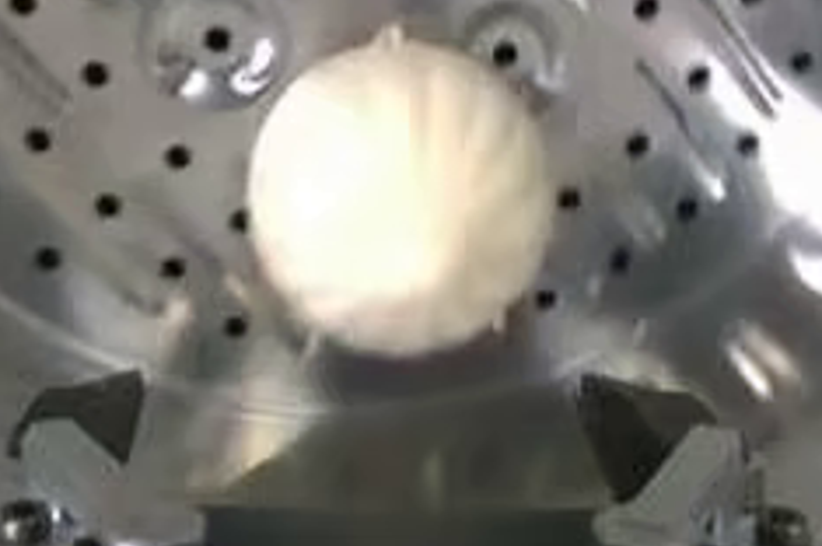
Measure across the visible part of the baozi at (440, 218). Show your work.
Actual span: about 7.8 cm
Edges: (260, 128), (541, 269)
Span in pixels = sqrt((541 - 260)^2 + (269 - 128)^2) = 314 px
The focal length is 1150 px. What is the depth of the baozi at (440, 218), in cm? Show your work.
Distance = focal length * actual span / span in pixels = 1150 * 7.8 / 314 = 28.6 cm
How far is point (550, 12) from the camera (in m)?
0.291
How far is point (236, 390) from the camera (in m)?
0.319
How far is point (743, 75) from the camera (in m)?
0.302
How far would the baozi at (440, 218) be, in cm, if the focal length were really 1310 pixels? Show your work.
Distance = focal length * actual span / span in pixels = 1310 * 7.8 / 314 = 32.5 cm
